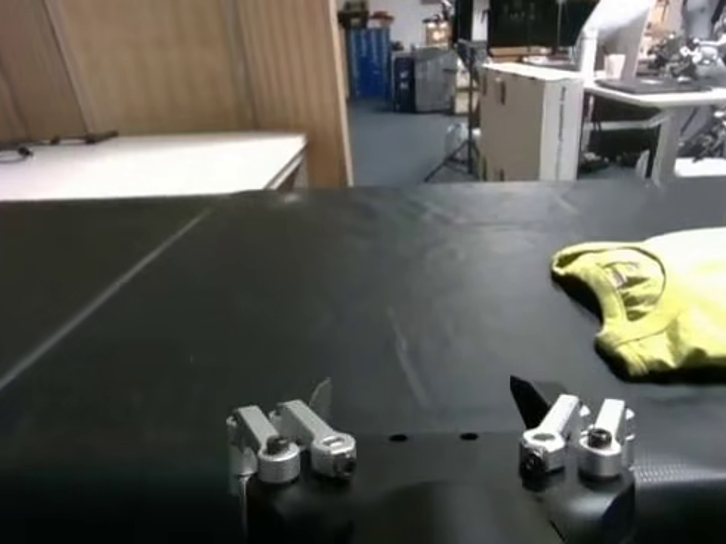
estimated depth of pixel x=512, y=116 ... 59.8 inches
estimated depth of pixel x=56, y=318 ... 18.6 inches
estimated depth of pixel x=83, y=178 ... 39.1 inches
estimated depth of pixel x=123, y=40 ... 56.9 inches
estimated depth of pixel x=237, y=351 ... 15.7 inches
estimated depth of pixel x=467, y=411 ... 12.4 inches
